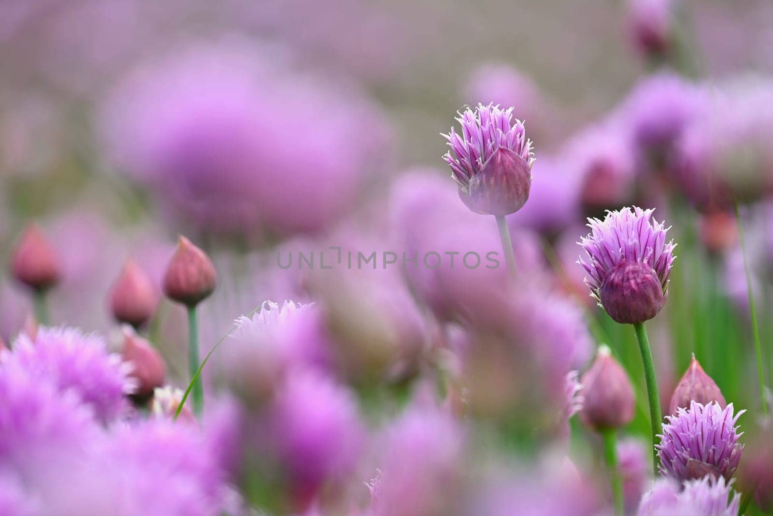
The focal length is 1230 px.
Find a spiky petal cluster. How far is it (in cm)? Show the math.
Location: (77, 368)
Edges: (18, 339), (131, 393)
Apparent size = √((131 - 18)² + (393 - 339)²) = 125 px
Actual size ≈ 2.3 cm
Depth = focal length · actual size / apparent size = 1230 · 2.3 / 125 = 22.6 cm
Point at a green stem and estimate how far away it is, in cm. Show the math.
Location: (752, 313)
Edges: (737, 200), (766, 414)
Apparent size = √((766 - 737)² + (414 - 200)²) = 216 px
Actual size ≈ 4.7 cm
Depth = focal length · actual size / apparent size = 1230 · 4.7 / 216 = 26.8 cm
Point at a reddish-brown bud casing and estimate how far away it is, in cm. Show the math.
Location: (607, 394)
Edges: (604, 346), (608, 428)
Apparent size = √((608 - 604)² + (428 - 346)²) = 82 px
Actual size ≈ 1.8 cm
Depth = focal length · actual size / apparent size = 1230 · 1.8 / 82 = 27.0 cm
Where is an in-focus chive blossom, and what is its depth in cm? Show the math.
Location: (631, 281)
Edges: (619, 211), (656, 466)
Apparent size = √((656 - 619)² + (466 - 211)²) = 258 px
Actual size ≈ 4.9 cm
Depth = focal length · actual size / apparent size = 1230 · 4.9 / 258 = 23.4 cm
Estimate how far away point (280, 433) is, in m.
0.166
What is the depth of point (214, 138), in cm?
16.5
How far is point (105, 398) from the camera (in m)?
0.228
